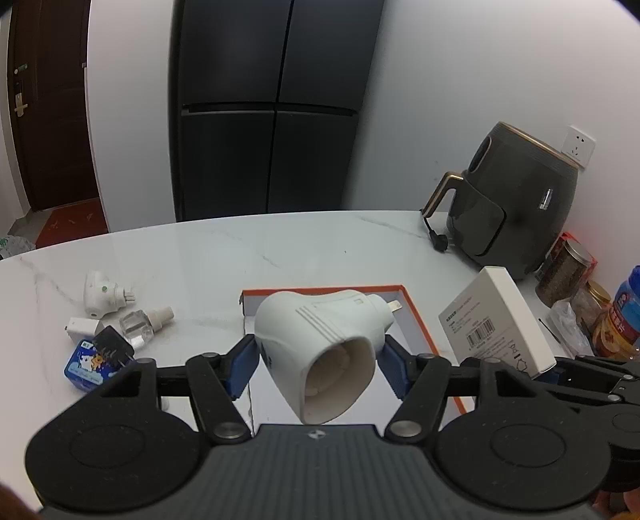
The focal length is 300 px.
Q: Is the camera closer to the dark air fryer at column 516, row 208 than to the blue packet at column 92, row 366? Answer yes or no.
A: no
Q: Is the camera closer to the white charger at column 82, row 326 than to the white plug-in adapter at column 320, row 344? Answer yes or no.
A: no
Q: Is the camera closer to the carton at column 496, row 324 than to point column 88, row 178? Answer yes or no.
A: yes
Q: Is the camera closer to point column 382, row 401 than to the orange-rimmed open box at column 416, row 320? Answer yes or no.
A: yes
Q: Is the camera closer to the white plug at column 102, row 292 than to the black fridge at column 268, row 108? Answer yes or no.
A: yes
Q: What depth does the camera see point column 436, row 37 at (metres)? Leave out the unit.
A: 0.774
